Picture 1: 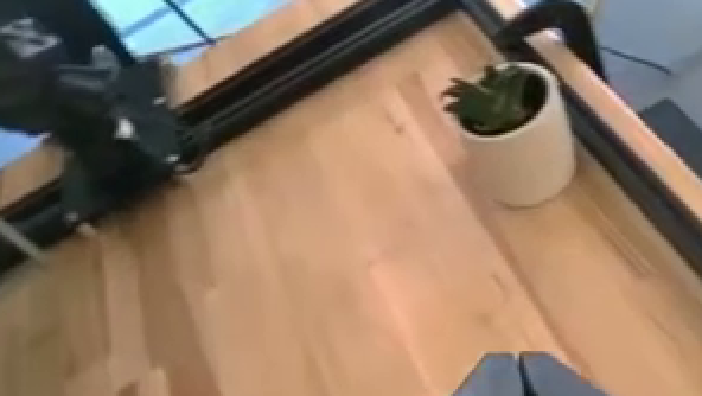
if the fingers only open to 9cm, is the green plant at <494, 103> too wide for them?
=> no
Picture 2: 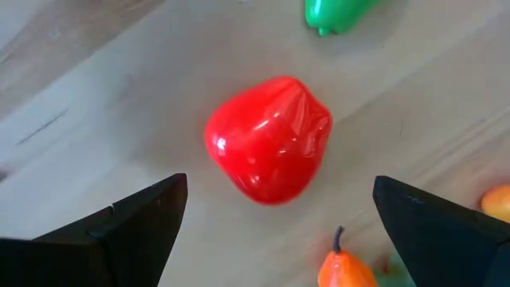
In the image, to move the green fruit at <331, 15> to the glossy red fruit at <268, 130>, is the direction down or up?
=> down
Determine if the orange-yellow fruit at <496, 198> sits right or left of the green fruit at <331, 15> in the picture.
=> right
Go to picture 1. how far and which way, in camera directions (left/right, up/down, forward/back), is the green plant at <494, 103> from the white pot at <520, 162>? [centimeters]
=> 1.8cm left, 4.0cm up and 0.2cm back
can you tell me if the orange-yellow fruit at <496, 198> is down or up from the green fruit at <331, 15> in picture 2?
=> down
